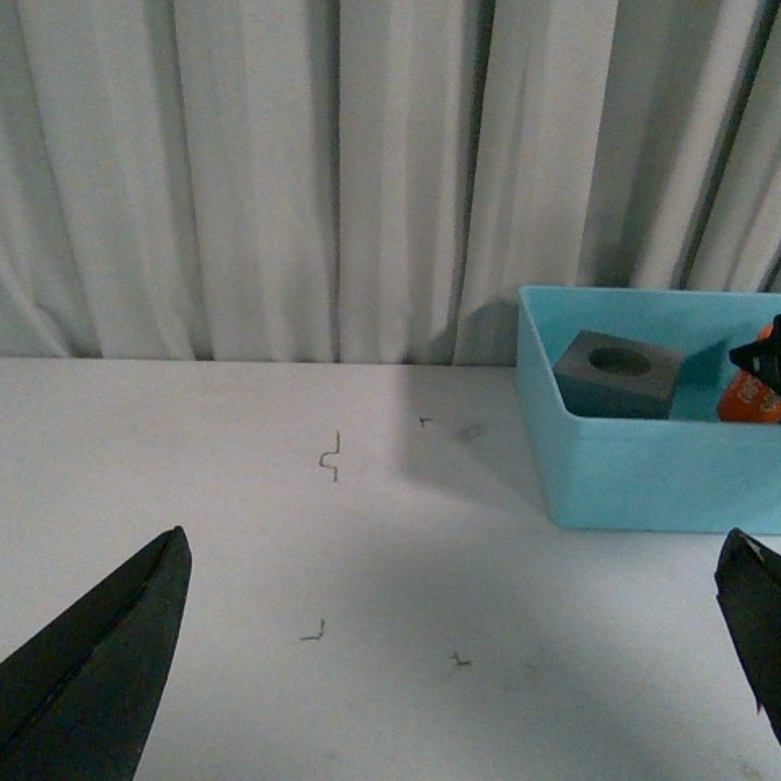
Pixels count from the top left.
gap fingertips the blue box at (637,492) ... 39.5 centimetres
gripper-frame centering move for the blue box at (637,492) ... 17.1 centimetres to the right; 21.4 centimetres down
